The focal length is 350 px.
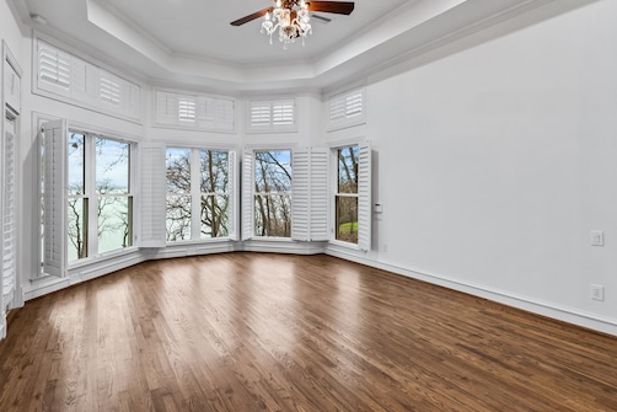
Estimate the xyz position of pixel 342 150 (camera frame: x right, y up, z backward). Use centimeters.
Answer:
(56, 97, -610)

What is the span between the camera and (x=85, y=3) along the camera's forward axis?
3.09m

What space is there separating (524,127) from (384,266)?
97.6 inches

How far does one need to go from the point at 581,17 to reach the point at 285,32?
2.54 meters

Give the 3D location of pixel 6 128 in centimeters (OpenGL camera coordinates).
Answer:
(-269, 69, -289)

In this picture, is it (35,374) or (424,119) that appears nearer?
(35,374)

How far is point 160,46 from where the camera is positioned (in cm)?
474

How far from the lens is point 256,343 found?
8.77 feet

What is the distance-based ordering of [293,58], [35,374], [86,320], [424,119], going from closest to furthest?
[35,374], [86,320], [424,119], [293,58]

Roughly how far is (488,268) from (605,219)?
1114 millimetres

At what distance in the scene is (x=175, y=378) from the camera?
2162 millimetres

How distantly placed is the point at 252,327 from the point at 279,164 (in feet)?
12.8

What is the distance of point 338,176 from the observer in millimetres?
6152

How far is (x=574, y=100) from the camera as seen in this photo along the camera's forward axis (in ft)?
10.5

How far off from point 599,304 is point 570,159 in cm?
123

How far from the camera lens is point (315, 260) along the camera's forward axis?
5784 mm

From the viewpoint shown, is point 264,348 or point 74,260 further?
point 74,260

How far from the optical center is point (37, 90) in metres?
3.48

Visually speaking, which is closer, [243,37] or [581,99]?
[581,99]

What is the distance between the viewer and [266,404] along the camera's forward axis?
6.40 ft

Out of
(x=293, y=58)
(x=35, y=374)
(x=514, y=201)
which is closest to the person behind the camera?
(x=35, y=374)

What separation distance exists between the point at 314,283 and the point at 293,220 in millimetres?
1899

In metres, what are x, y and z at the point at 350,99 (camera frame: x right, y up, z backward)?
(0.66, 1.73, -5.66)
